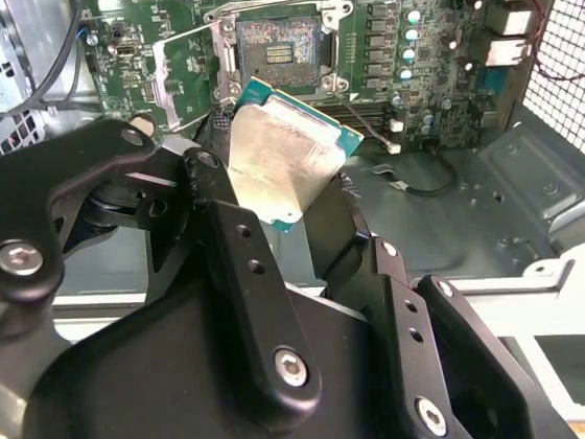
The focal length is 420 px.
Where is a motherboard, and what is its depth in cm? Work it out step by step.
Position in the image: (400, 32)
Edge pixels: (84, 45), (528, 45)
Size in pixels = 528 − 84 = 444 px
Real size ≈ 30.3 cm
Depth = focal length × real size ÷ size in pixels = 420 × 30.3 ÷ 444 = 28.7 cm
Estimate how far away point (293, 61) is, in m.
0.302
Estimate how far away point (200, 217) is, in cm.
9.2
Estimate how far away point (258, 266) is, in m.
0.081
